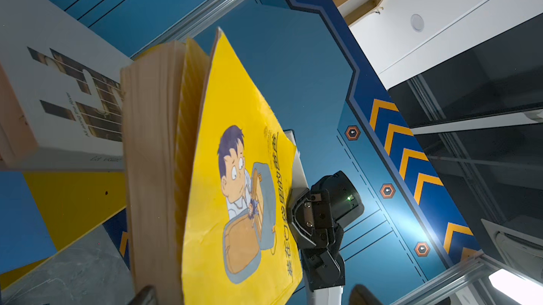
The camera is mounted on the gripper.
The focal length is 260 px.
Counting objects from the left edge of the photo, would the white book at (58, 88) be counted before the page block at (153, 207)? Yes.
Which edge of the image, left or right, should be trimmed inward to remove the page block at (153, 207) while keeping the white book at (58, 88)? Right.
